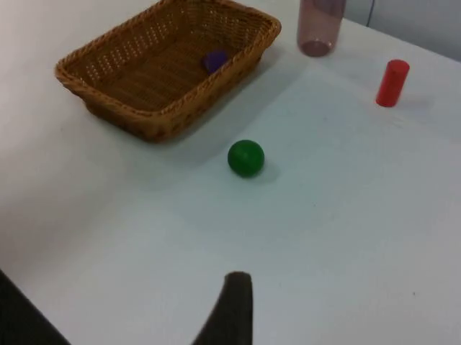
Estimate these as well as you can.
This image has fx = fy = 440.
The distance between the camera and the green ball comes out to 20 in.
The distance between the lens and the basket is 26 in.
